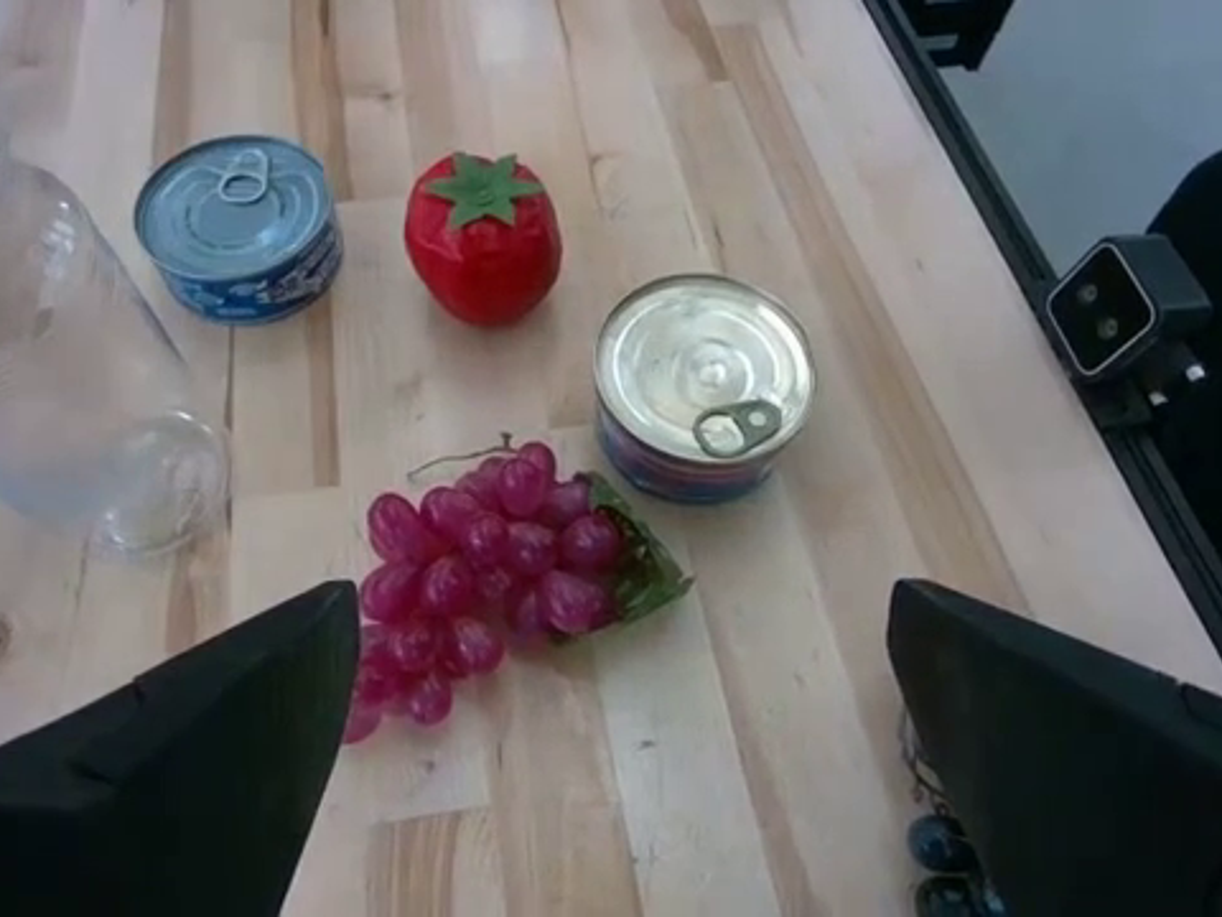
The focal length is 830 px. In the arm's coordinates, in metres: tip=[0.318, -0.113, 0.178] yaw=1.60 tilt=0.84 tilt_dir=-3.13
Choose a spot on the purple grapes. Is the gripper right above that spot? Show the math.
Purple grapes: pixel (484, 574)
Going straight down, the gripper lands at: (573, 792)
Gap right in the image ≈ -0.030 m
Gap up in the image ≈ 0.063 m
Image right, in the arm's axes = (cos(yaw), sin(yaw)) = (cos(1.60), sin(1.60)) = (-0.029, 1.000)
Image up, in the arm's axes = (-sin(yaw), cos(yaw)) = (-1.000, -0.029)
Move = gap right × image right + gap up × image up = -0.030 × (-0.029, 1.000) + 0.063 × (-1.000, -0.029) = (-0.062, -0.032) m
Target = tip + move = (0.318, -0.113) + (-0.062, -0.032) = (0.256, -0.145) m
Length of the move = √((-0.062)² + (-0.032)²) = 0.070 m
Lined up (within 0.02 m)? 0.070 ≥ 0.02, so no
